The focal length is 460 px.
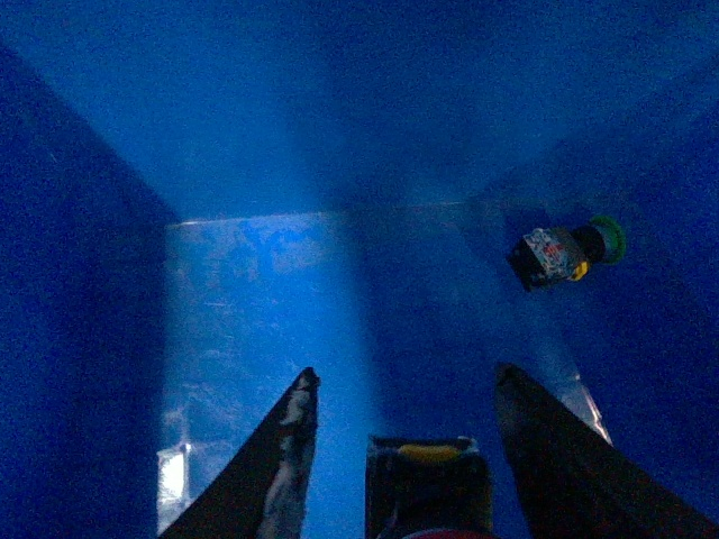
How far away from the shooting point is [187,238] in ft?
1.009

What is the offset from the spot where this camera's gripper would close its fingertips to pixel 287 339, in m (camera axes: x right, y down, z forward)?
(-0.060, 0.015, 0.181)

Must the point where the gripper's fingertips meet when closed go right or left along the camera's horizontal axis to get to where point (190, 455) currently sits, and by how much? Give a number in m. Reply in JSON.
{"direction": "left", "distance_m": 0.104}

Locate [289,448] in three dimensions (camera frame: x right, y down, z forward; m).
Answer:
(-0.013, 0.028, 0.074)

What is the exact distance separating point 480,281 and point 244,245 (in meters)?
0.166

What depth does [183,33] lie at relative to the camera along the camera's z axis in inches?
8.23

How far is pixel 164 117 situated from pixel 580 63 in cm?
23.9

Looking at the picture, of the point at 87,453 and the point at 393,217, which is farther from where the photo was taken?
the point at 393,217

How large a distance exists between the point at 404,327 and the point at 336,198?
0.348 ft

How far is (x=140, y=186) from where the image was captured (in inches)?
11.16

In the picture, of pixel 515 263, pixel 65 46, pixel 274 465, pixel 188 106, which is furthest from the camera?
pixel 515 263

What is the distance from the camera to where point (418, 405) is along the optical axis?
0.890ft

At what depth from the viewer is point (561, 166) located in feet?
1.119

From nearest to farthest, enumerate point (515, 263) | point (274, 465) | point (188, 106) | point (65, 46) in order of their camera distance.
1. point (274, 465)
2. point (65, 46)
3. point (188, 106)
4. point (515, 263)

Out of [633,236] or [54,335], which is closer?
[54,335]

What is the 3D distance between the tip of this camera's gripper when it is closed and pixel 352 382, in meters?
0.178

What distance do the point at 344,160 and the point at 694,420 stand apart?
283 mm

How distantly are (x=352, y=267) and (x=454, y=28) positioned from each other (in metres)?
0.157

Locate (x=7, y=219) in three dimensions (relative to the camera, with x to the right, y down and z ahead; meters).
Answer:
(-0.161, -0.027, 0.201)

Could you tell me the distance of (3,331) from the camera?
0.193m

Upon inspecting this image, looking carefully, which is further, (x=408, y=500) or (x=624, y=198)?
(x=624, y=198)

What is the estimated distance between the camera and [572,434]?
0.252ft

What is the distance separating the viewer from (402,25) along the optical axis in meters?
0.224

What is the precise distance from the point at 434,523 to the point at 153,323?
244mm

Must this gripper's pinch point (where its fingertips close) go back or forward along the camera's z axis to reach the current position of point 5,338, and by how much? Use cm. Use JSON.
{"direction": "forward", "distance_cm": 9.3}

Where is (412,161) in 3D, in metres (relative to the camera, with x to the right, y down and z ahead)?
(0.029, -0.081, 0.310)

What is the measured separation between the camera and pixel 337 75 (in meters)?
0.242
